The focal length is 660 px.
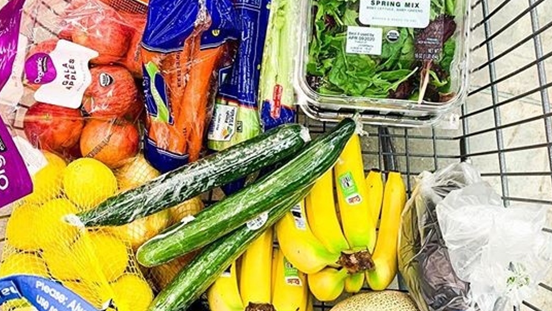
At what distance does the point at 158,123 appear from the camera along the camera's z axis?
35.4 inches

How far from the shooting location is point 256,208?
0.83 m

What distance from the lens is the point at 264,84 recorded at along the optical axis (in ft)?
3.05

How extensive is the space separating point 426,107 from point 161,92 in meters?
0.36

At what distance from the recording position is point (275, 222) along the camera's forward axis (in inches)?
34.8

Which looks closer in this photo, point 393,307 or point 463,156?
point 393,307

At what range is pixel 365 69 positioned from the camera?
0.89 metres

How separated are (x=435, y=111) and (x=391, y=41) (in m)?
0.12

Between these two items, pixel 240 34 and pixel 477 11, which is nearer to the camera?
pixel 240 34

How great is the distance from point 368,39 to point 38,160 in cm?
46

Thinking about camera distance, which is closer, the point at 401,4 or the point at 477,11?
the point at 401,4

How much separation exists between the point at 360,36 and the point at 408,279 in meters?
0.33

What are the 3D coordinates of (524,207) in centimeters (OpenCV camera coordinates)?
(31, 6, 82)

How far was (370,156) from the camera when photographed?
1118 millimetres

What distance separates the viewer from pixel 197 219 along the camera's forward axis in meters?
0.83

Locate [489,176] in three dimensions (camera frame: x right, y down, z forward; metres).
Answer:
(0.34, 0.03, 1.06)

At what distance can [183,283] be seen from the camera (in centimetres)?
82

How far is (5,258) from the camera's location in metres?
0.85

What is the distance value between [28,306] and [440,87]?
611mm

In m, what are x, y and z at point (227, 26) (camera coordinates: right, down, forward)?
(-0.06, -0.17, 0.88)

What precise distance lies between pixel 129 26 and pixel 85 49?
72 millimetres
